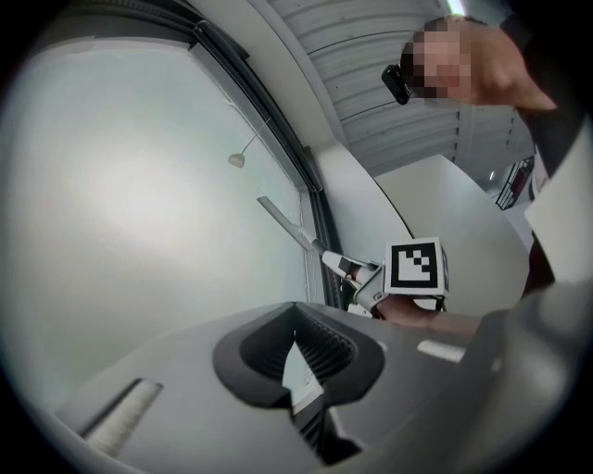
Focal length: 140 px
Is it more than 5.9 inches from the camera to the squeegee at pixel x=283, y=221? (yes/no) yes
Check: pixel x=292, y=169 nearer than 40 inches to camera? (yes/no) yes
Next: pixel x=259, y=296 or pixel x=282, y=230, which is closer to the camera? pixel x=259, y=296
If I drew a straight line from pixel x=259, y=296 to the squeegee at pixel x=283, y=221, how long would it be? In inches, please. about 6.8 inches
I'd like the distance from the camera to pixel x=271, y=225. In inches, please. about 12.9 inches
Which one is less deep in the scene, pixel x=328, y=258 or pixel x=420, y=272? pixel x=420, y=272
